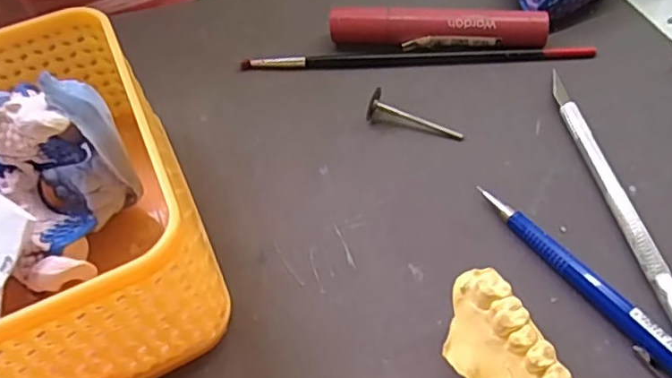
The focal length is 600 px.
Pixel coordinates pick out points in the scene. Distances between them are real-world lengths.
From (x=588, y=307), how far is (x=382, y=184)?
9.4 centimetres

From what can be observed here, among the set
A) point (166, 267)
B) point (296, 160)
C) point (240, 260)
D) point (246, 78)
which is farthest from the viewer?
point (246, 78)

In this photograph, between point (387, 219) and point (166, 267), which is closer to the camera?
point (166, 267)

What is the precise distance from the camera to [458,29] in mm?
286

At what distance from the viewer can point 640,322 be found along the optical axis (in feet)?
0.633

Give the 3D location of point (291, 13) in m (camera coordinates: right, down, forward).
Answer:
(-0.024, -0.095, 0.332)

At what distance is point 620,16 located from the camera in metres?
0.298

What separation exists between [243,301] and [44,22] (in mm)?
132

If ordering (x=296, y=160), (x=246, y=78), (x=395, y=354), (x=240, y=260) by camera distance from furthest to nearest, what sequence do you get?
(x=246, y=78) > (x=296, y=160) > (x=240, y=260) > (x=395, y=354)

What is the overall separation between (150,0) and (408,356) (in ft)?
0.825

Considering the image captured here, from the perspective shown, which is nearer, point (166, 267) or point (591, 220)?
point (166, 267)

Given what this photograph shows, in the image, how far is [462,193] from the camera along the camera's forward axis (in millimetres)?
244

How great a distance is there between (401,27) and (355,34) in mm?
24

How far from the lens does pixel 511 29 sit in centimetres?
28.2

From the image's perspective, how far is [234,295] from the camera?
0.230 meters

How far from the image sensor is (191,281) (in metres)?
0.193

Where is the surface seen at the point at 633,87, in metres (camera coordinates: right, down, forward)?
(0.137, -0.047, 0.264)

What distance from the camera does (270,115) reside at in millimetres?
286

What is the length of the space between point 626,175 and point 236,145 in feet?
0.550

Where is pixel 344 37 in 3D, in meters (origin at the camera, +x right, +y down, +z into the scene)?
(0.004, -0.075, 0.300)

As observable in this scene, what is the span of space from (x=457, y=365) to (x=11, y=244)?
145 millimetres

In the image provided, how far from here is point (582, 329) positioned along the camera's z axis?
20.4cm

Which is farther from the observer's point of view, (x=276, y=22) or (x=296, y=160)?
(x=276, y=22)
